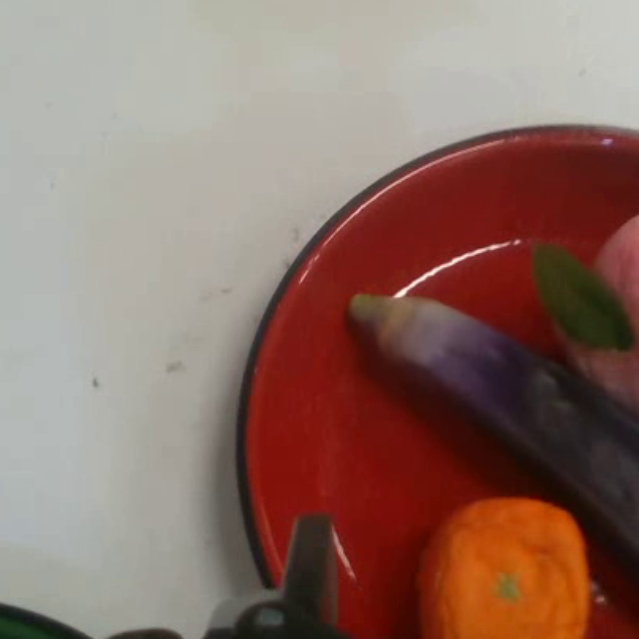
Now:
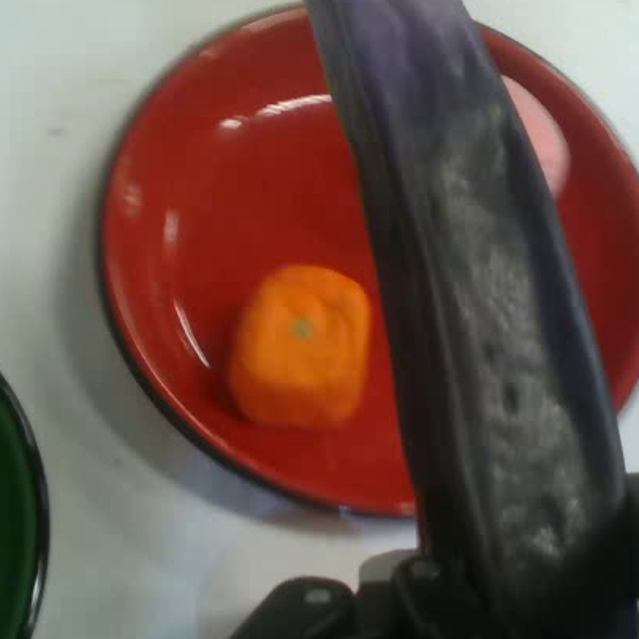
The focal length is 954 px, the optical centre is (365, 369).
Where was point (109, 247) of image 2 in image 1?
[259, 515]
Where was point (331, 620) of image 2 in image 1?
on the gripper
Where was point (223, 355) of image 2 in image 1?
[408, 604]
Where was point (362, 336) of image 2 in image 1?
[583, 580]
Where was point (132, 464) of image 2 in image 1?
out of view
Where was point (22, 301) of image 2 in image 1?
[170, 579]
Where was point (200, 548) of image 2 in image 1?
out of view
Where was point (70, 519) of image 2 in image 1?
out of view
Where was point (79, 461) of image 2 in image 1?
out of view
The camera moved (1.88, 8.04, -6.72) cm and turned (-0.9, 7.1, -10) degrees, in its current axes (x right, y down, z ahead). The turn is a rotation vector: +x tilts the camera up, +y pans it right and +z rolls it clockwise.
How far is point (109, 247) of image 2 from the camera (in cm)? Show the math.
Same point in image 1: (259, 515)
Lens distortion: small
Without the rotation = (259, 515) rotated by (0.9, -7.1, 10) degrees = (115, 472)
Parallax in y = 472 - 247 = 225 px
Pixels from centre = 472 - 369 = 103 px
Depth = (focal length · move down - pixels from centre · move ahead) / parallax = (954 · 8.04 - 103 · (-6.72)) / 225 = (7670.16 - (-692.16)) / 225 = 8362.32 / 225 = 37.2 cm
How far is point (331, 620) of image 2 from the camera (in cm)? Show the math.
Same point in image 1: it moves with the camera, so can't triangulate
Depth ≈ 12.7 cm
